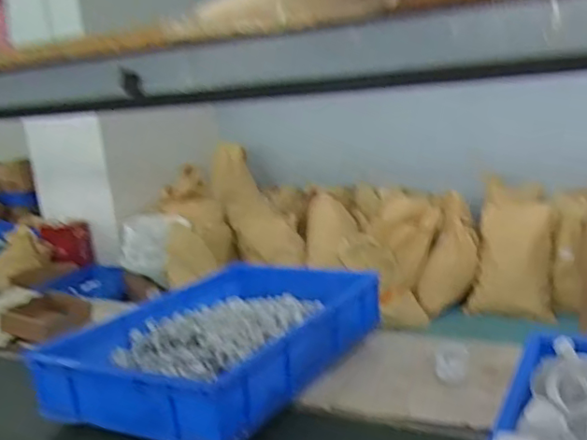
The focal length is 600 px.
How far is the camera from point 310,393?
1030 millimetres

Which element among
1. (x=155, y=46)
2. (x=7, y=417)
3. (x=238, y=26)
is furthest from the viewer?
(x=7, y=417)

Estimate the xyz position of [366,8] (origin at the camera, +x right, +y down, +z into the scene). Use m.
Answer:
(0.045, -0.128, 0.366)

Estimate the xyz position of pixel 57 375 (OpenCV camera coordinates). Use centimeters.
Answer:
(-38.4, 25.6, 103.0)

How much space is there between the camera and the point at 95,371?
1.028 meters

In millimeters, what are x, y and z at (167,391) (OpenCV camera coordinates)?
(-186, 259, 921)

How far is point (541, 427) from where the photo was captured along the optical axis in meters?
0.643

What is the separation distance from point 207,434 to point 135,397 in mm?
144

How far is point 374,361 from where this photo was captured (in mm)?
1120

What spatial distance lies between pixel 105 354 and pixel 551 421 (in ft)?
2.716

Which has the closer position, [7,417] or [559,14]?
[559,14]

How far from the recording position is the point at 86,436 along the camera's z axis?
1.113m

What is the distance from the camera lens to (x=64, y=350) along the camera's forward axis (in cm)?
113.6

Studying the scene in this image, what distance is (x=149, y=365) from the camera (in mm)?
1172

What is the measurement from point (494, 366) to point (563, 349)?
0.269m

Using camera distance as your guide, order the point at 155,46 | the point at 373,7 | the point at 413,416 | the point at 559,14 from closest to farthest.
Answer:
the point at 559,14 < the point at 373,7 < the point at 155,46 < the point at 413,416

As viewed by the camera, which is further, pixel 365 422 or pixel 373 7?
pixel 365 422

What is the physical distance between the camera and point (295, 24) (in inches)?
15.53

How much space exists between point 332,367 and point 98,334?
17.98 inches

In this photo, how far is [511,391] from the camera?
2.429 ft

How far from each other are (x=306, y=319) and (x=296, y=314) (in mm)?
25

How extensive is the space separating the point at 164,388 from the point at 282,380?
0.193m
